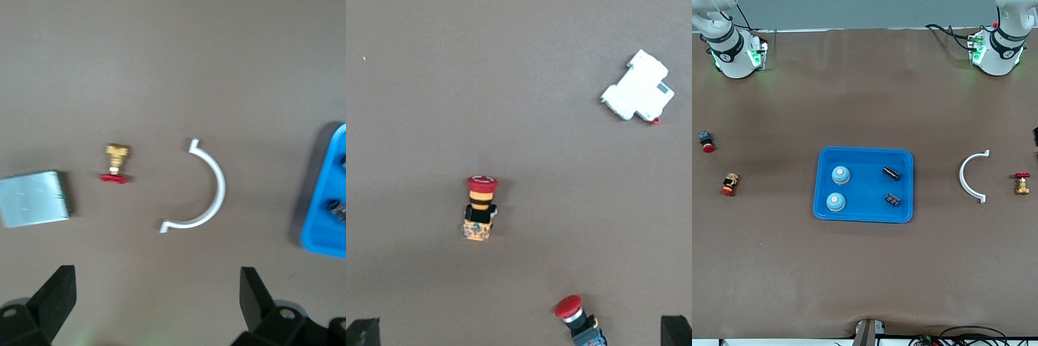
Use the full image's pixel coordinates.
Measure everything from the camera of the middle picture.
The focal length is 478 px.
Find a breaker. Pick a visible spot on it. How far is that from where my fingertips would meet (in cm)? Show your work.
Where the fingertips would meet: at (520, 325), depth ≈ 16.4 cm
Breaker: at (637, 89), depth ≈ 57.0 cm
Ahead = object depth - fingertip depth = 57.0 - 16.4 = 40.6 cm
Right of the fingertips ≈ 11.2 cm
Down from the fingertips ≈ -13.5 cm
Total distance = √(ahead² + right² + down²) = √(40.6² + 11.2² + (-13.5)²) = 44.2 cm
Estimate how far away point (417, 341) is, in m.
0.634
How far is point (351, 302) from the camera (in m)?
0.632
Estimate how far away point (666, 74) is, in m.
0.601
